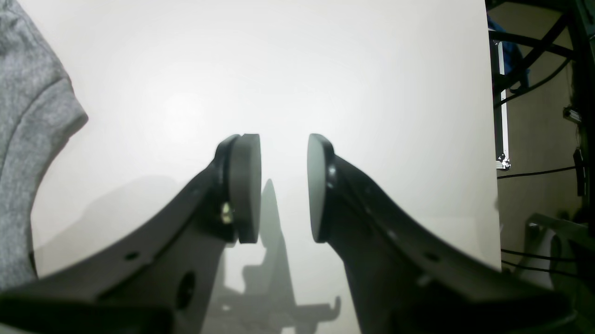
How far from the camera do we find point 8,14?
12.6cm

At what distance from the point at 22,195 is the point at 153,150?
63 millimetres

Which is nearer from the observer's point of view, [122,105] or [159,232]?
[159,232]

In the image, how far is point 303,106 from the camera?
0.645ft

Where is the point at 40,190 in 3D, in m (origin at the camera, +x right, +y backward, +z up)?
(-0.134, -0.130, -0.012)

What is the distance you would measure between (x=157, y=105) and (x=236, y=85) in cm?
5.2

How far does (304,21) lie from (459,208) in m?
0.229

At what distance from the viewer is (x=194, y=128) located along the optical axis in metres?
0.163

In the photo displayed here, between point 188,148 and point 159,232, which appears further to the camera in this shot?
point 188,148

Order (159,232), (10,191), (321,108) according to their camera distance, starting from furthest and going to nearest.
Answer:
(321,108) > (10,191) > (159,232)

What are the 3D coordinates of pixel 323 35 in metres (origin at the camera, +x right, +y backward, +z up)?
(0.020, -0.206, 0.107)

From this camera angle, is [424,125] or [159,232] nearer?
[159,232]

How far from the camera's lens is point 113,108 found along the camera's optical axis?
0.476 ft

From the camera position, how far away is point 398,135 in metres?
0.233

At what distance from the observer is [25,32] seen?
5.04 inches

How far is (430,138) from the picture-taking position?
24.7 cm

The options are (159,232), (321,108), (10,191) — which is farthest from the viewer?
(321,108)

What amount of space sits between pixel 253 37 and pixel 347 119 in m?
0.096

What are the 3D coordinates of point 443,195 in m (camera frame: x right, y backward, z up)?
(0.142, -0.250, -0.027)

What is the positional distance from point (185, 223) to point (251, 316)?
0.140 meters

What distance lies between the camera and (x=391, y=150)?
229 millimetres

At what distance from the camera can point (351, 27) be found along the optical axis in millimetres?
218

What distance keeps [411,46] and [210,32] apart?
7.29 inches
